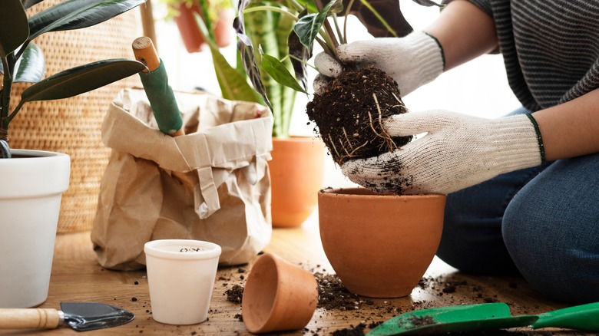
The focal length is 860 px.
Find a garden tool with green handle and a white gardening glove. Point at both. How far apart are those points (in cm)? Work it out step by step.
Garden tool with green handle: pixel (158, 88), depth ≈ 97.3 cm
White gardening glove: pixel (449, 153), depth ≈ 94.1 cm
Difference across the image ≈ 33.2 cm
Depth difference = 97.3 − 94.1 = 3.2 cm
Straight-line distance = √(difference across the image² + depth difference²) = √(33.2² + 3.2²) = 33.4 cm
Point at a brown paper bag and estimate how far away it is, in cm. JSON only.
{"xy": [183, 179], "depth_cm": 108.9}
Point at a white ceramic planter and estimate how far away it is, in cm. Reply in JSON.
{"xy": [180, 279], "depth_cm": 86.8}
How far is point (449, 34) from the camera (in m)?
1.129
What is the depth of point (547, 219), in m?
0.967
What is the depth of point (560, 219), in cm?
95.7
